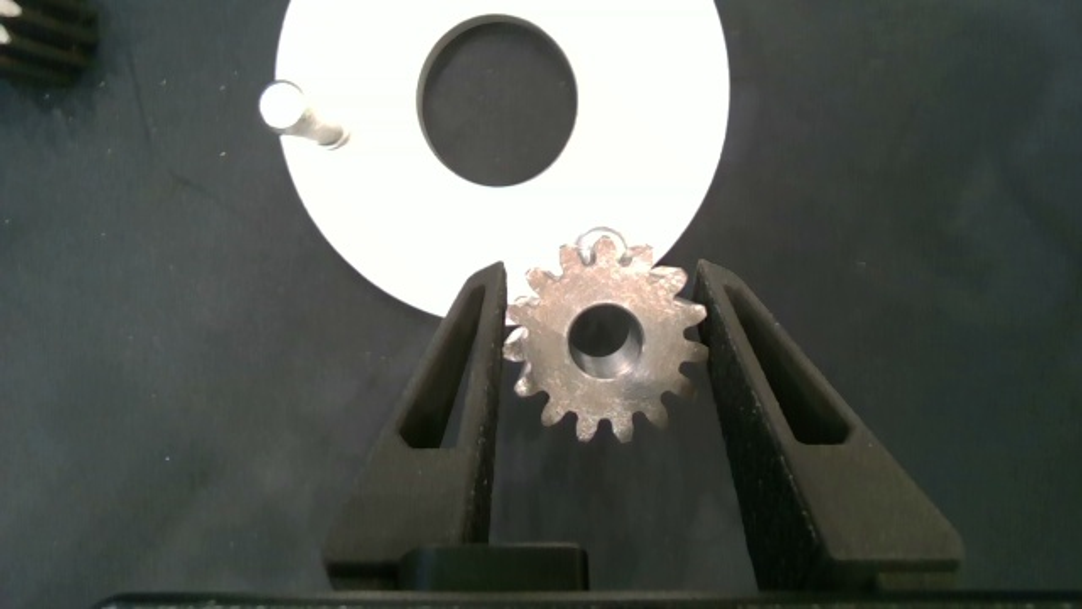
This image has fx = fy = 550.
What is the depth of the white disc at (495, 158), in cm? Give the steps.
Real size ~ 13.5 cm
Opposite edges: (286, 158), (717, 158)
Size in the image = 717 - 286 = 431 px
Distance from the camera = focal length * real size / size in the image = 550 * 13.5 / 431 = 17.2 cm
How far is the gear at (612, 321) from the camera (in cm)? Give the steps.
Real size ~ 3.6 cm
Opposite edges: (574, 412), (646, 245)
Size in the image = sqrt((646 - 574)**2 + (412 - 245)**2) = 182 px
Distance from the camera = focal length * real size / size in the image = 550 * 3.6 / 182 = 10.9 cm
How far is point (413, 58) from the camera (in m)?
0.168
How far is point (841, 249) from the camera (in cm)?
17.5
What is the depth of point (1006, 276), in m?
0.174
